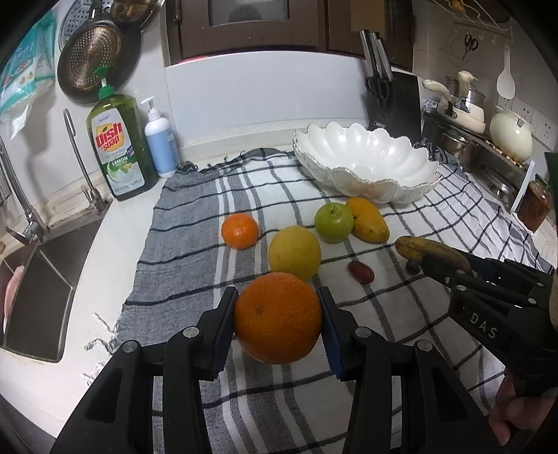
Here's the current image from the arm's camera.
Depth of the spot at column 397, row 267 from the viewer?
23.2 centimetres
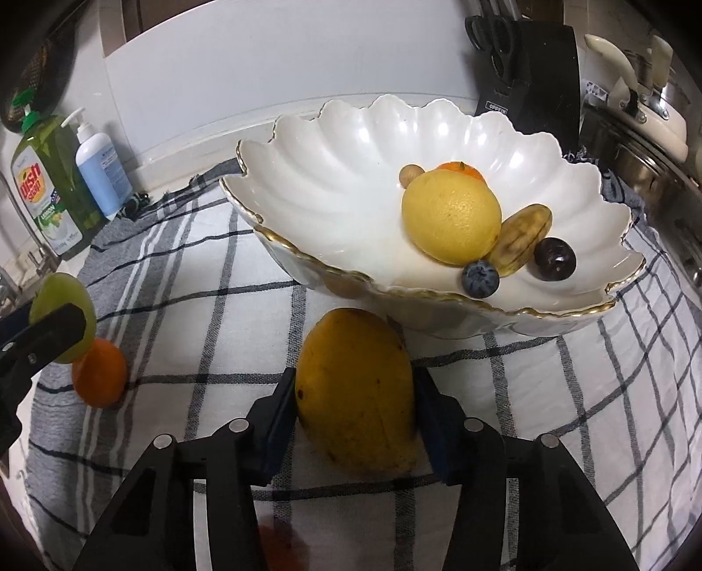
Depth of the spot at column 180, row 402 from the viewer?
12.2 centimetres
